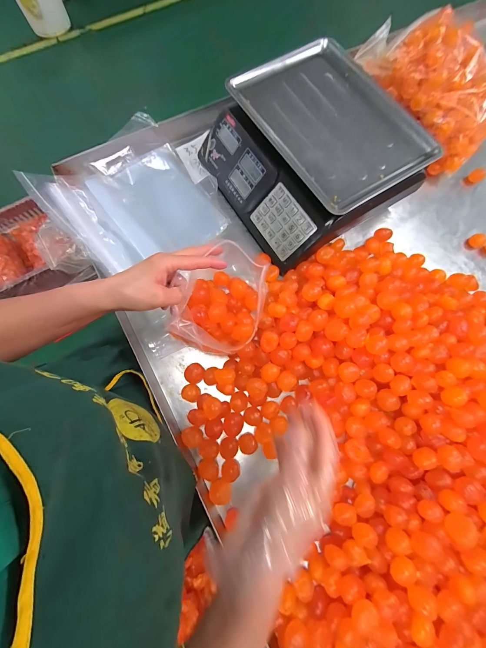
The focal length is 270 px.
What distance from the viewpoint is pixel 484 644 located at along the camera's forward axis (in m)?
0.348

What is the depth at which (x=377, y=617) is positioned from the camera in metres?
0.330

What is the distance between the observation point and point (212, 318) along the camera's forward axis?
434mm

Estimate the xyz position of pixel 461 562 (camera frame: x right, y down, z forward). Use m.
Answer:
(0.302, 0.329, 0.367)

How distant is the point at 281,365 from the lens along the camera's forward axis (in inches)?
17.38

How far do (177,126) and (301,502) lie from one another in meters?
0.699

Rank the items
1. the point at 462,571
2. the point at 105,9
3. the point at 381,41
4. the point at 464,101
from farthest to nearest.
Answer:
the point at 105,9 > the point at 381,41 > the point at 464,101 > the point at 462,571

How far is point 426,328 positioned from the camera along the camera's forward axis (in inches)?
17.84

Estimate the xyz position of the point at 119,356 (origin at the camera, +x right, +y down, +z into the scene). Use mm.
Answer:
(-211, 55, 455)

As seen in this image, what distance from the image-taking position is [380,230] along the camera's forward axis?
0.528m

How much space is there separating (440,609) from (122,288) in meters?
0.557

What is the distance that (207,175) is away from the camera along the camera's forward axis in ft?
1.876

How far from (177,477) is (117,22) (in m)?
2.857

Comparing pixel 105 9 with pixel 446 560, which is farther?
pixel 105 9

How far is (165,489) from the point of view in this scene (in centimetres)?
25.5

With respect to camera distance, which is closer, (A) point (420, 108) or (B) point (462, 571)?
(B) point (462, 571)

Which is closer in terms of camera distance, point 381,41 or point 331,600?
point 331,600

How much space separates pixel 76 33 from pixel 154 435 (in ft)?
8.914

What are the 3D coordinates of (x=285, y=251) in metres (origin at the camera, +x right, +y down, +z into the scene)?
(0.080, -0.135, 0.494)

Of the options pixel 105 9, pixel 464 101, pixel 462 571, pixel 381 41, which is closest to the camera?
pixel 462 571

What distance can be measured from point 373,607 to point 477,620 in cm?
14.6

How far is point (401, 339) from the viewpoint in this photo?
0.427 meters

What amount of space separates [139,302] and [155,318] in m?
0.199
